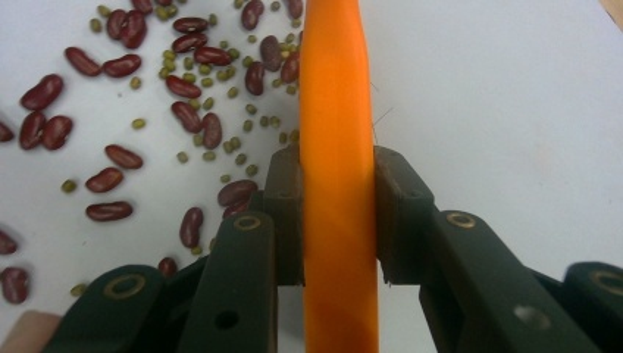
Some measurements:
Query: In the actual world, the orange brush handle at (338, 183) is how far from the point at (337, 197) in millimeters?
Result: 4
Query: Find the depth of the point at (371, 22). [millimeters]
Result: 176
Query: The orange brush handle at (338, 183) — depth in millimeters?
Result: 81
Query: Is the point at (337, 197) at a shallower depth than the point at (27, 108)?
Result: yes
